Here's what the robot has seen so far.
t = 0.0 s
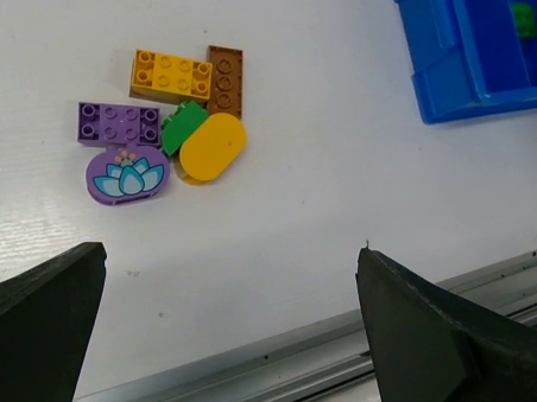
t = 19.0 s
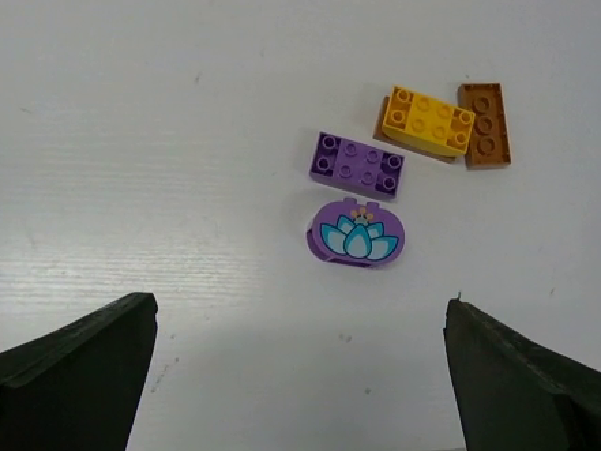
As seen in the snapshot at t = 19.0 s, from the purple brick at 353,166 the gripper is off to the left.
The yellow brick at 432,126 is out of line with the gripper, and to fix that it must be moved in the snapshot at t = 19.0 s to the left.
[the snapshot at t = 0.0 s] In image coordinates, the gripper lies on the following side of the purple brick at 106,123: right.
